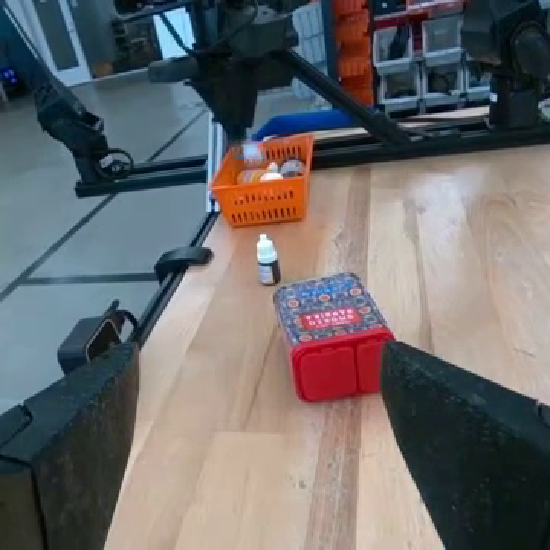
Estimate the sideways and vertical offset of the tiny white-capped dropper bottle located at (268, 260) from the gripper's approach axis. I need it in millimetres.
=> Right 41 millimetres, down 90 millimetres.
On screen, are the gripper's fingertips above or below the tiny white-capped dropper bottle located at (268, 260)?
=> Below.
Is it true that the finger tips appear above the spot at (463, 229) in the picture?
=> No.
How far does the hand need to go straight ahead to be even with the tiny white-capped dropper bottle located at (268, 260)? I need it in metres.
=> 0.336 metres.
